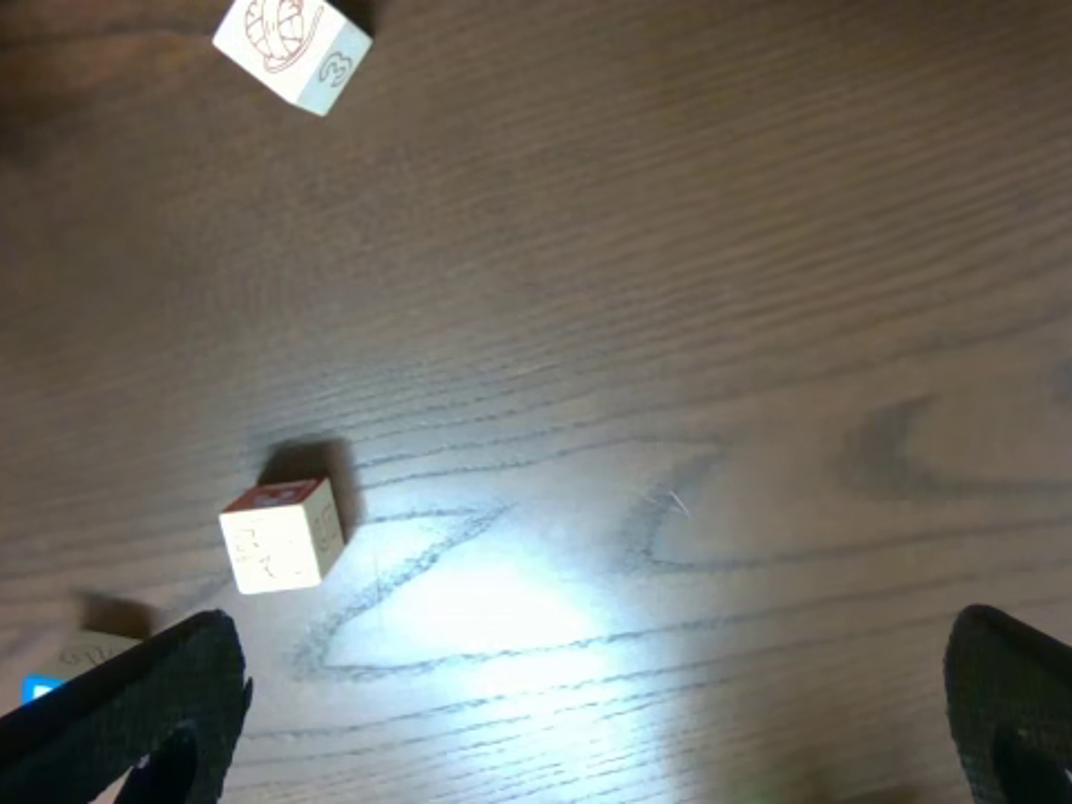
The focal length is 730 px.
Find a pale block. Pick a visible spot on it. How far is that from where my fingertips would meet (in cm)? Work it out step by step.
Where the fingertips would meet: at (581, 665), depth ≈ 9.5 cm
Pale block: at (280, 521), depth ≈ 24.4 cm
Ahead = object depth − fingertip depth = 24.4 − 9.5 = 14.9 cm
Right of the fingertips ≈ -10.2 cm
Down from the fingertips ≈ 0.7 cm
Straight-line distance = √(ahead² + right² + down²) = √(14.9² + (-10.2)² + 0.7²) = 18.1 cm
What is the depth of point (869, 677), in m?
0.290
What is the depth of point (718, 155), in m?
0.248
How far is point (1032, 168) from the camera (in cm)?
24.8
